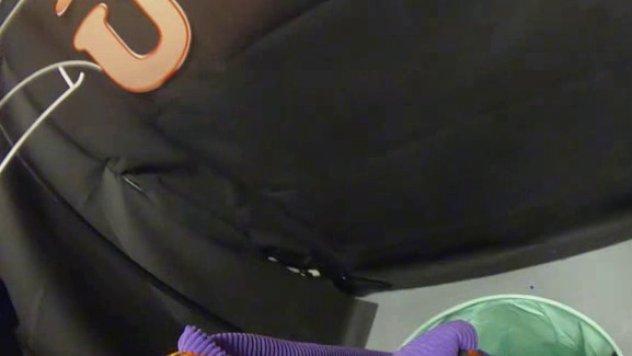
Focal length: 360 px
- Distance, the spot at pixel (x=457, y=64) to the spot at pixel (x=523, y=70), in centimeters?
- 13.2cm
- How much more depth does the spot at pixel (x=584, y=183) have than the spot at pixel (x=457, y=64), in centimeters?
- 13.8cm
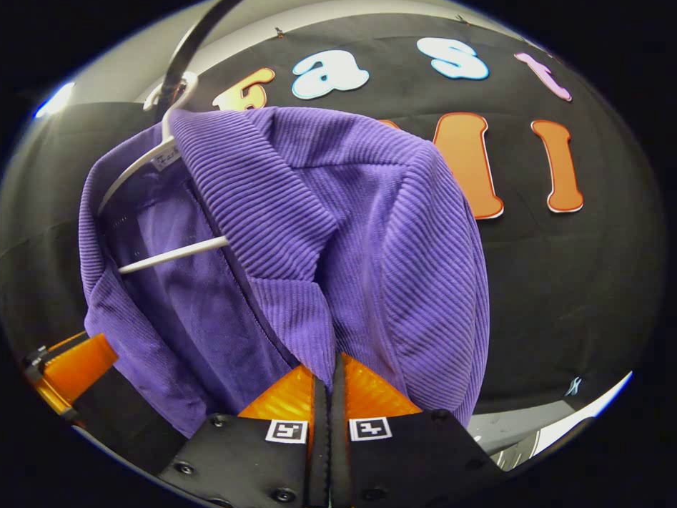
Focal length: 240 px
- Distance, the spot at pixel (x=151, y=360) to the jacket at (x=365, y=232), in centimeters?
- 22.4cm
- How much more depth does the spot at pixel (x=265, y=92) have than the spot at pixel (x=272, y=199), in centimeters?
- 41.0cm
